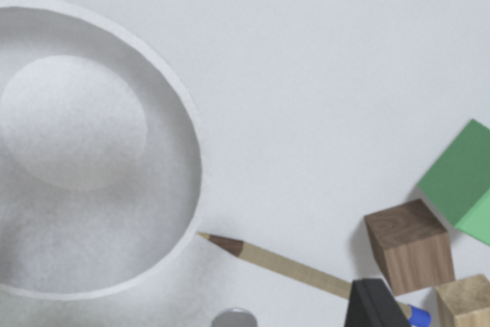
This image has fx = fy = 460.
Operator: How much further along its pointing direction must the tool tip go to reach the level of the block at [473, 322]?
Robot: 8.0 centimeters
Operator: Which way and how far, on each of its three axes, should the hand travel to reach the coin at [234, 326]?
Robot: right 2.3 centimeters, then down 10.5 centimeters, then forward 9.9 centimeters
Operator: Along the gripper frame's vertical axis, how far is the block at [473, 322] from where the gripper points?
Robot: down 8.7 centimeters
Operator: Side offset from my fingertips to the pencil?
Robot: right 5.3 centimeters
